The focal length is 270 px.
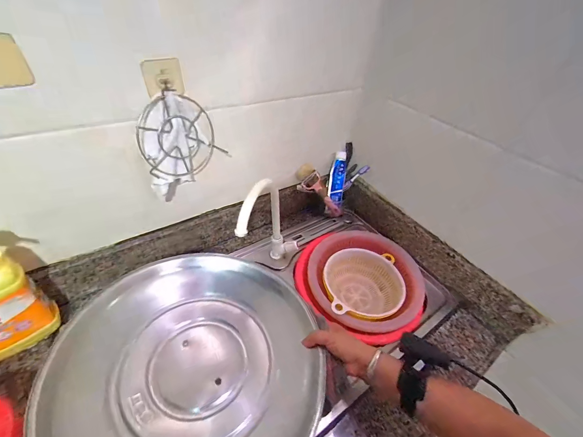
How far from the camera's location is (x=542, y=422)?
0.58 metres

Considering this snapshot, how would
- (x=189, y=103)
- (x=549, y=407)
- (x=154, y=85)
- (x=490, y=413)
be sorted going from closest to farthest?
(x=490, y=413) < (x=154, y=85) < (x=189, y=103) < (x=549, y=407)

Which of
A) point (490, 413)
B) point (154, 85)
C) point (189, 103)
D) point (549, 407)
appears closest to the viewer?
point (490, 413)

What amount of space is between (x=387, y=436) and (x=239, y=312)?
0.34 metres

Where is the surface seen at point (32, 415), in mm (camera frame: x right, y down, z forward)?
(-319, 243, 331)

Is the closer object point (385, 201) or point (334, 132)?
point (334, 132)

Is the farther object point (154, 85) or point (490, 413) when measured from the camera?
point (154, 85)

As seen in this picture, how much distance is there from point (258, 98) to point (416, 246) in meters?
0.56

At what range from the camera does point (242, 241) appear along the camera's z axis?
0.77 m

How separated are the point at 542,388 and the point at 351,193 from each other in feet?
2.08

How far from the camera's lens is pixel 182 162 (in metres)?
0.54

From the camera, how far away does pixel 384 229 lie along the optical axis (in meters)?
0.80

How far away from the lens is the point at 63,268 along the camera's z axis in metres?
0.54

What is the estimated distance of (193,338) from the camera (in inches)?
19.32

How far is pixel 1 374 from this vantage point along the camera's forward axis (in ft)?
1.55

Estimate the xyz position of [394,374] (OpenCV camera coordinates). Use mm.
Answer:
(154, 233, 402)

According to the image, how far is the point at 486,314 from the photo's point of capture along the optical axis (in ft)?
2.02

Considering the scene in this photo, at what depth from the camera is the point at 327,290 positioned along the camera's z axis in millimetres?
665

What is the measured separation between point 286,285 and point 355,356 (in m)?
0.19

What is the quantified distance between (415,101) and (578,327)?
50.6 centimetres

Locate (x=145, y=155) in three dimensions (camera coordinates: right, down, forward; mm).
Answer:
(-266, -115, 490)

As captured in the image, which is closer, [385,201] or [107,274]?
[107,274]

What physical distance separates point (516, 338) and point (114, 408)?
773mm
